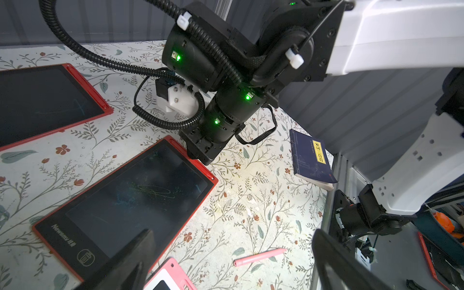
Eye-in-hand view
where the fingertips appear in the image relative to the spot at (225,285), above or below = above
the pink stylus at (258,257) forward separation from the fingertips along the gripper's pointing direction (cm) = 11.5
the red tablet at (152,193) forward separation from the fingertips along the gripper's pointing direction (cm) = 14.8
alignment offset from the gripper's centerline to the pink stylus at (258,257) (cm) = right: 4.9, down: 21.7
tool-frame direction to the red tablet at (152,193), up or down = down
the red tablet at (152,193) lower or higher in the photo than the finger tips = higher
